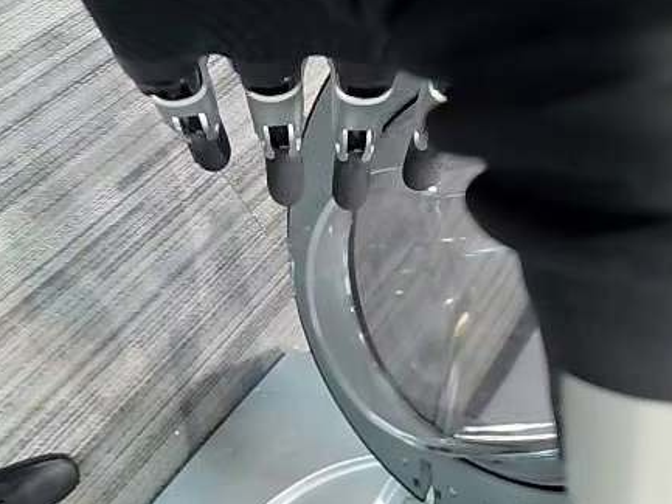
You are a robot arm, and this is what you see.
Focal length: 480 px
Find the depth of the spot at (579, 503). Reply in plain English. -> Around 8.7 cm.
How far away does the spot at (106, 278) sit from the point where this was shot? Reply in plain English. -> Estimated at 58.9 cm.
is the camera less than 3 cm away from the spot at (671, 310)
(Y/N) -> N.
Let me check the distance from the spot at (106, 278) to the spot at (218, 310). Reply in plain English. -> Around 15.6 cm, point to point.
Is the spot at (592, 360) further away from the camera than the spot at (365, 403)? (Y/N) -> N.
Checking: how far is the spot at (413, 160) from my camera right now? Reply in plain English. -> About 15.7 cm.
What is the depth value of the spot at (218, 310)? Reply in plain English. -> It's 68.2 cm away.
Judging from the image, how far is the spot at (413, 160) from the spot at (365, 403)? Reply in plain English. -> Estimated: 30.4 cm.
